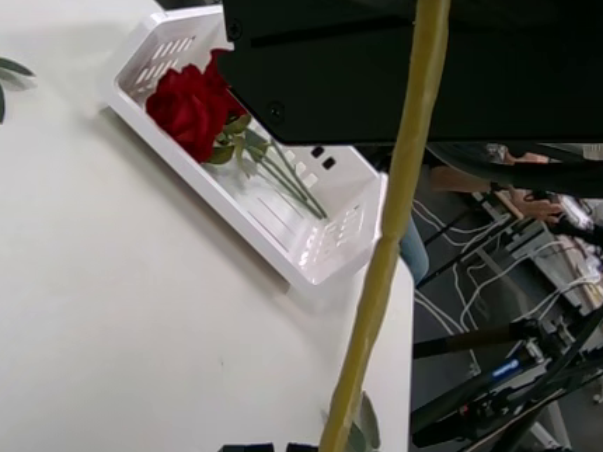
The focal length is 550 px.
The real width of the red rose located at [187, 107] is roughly 90 mm.
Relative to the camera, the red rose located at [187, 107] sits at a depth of 615 mm.
